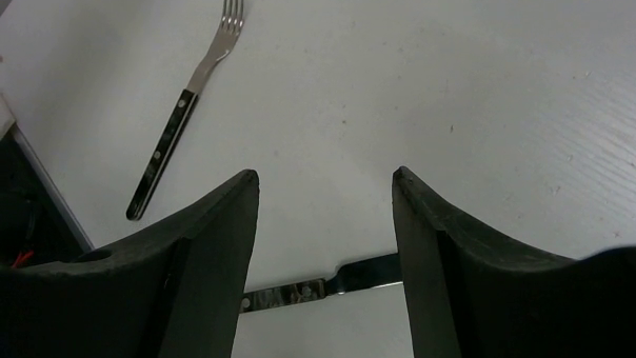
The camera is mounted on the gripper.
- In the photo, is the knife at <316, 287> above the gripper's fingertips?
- No.
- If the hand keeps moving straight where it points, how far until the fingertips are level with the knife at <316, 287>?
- 0.8 centimeters.
